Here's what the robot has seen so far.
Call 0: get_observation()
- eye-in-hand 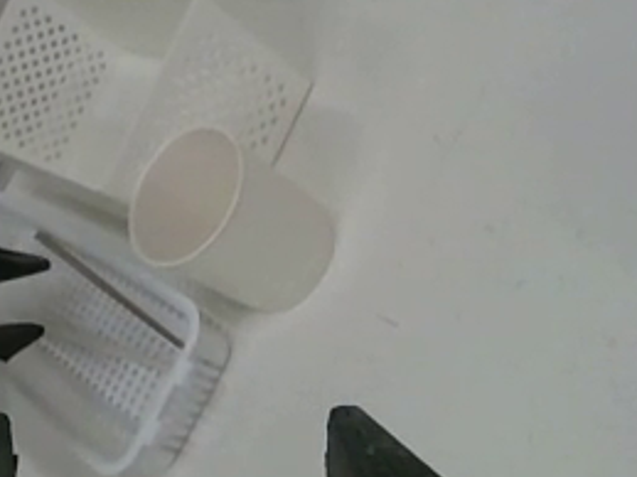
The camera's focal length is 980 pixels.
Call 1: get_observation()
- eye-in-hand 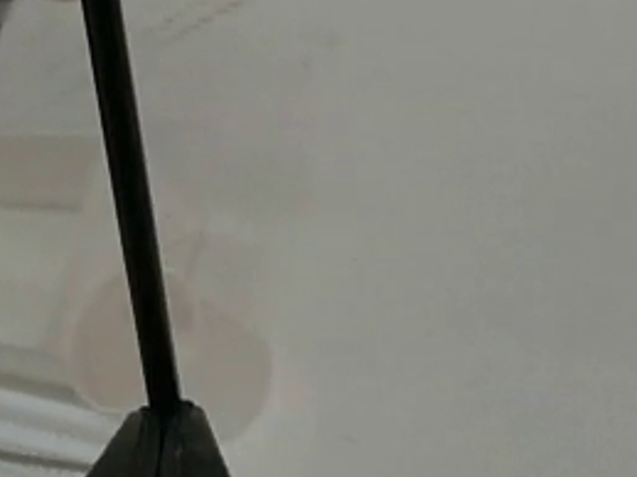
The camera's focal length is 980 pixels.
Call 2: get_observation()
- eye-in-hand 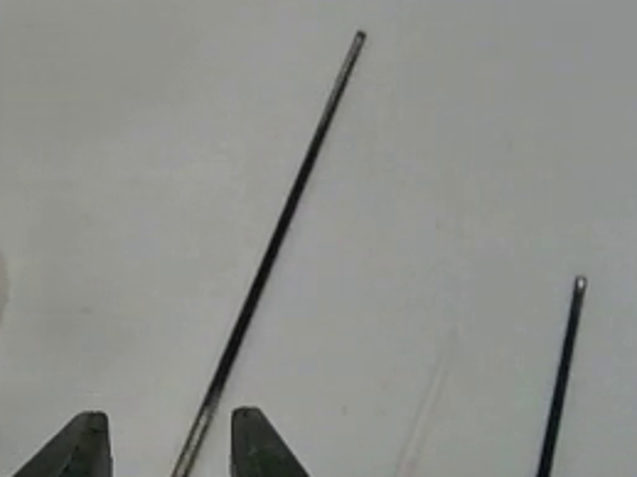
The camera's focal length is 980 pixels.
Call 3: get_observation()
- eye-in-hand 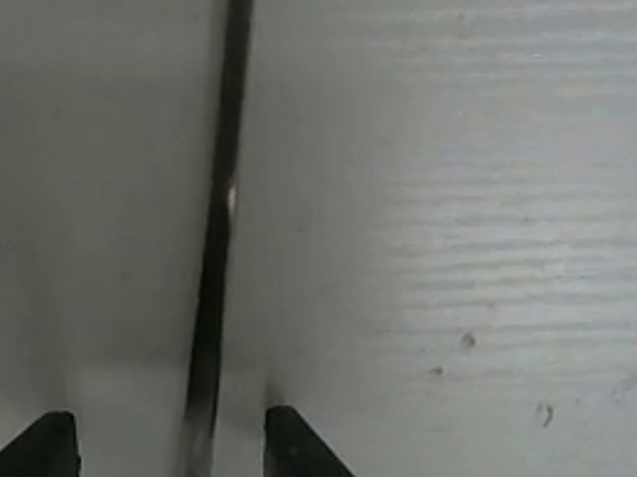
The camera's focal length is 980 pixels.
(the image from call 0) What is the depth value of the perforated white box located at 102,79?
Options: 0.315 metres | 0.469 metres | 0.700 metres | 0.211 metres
0.700 metres

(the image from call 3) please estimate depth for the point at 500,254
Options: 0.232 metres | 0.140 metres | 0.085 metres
0.140 metres

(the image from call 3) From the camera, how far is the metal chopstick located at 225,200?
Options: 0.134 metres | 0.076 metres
0.134 metres

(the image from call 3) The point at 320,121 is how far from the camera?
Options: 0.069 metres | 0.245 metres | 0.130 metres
0.130 metres

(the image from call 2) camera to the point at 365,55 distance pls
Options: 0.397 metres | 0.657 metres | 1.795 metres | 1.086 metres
0.397 metres

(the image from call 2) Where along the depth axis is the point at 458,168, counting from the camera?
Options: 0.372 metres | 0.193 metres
0.372 metres

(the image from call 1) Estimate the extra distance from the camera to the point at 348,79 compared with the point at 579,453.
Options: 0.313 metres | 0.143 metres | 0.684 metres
0.143 metres

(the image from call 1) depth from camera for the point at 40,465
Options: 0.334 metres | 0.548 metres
0.548 metres

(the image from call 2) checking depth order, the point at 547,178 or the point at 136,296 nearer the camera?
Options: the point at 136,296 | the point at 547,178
the point at 547,178

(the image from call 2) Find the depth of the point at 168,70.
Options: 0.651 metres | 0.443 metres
0.443 metres

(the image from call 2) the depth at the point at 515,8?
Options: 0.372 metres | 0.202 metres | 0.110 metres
0.372 metres

